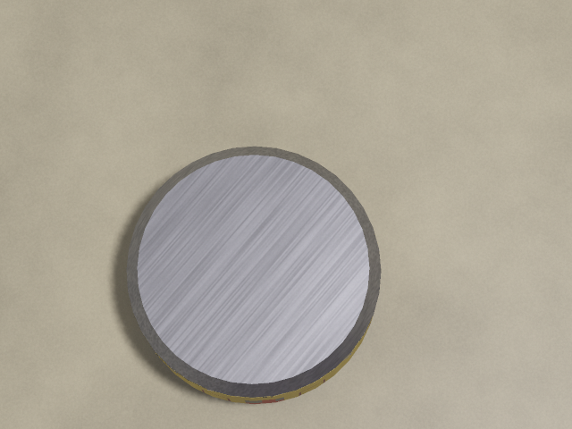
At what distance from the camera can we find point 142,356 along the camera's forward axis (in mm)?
550

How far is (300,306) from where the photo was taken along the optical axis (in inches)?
20.37

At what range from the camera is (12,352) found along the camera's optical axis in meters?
0.551

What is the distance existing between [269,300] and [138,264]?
0.148 feet

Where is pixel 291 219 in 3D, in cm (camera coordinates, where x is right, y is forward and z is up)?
(0.2, 52.3, -0.2)

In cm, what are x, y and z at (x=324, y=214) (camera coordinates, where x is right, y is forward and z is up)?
(1.3, 52.3, 0.0)

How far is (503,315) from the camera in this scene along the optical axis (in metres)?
0.551

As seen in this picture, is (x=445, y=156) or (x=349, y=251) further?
(x=445, y=156)

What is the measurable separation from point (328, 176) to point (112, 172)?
0.084 metres

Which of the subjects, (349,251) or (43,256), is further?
(43,256)

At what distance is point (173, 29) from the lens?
574mm

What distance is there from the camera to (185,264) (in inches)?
20.50

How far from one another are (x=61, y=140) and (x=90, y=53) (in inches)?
1.35

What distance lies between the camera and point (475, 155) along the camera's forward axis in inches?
22.16

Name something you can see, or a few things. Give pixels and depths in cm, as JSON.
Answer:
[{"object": "can", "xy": [254, 274], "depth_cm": 52.0}]

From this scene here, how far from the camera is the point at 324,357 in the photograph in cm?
51.4

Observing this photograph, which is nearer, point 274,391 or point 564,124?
point 274,391
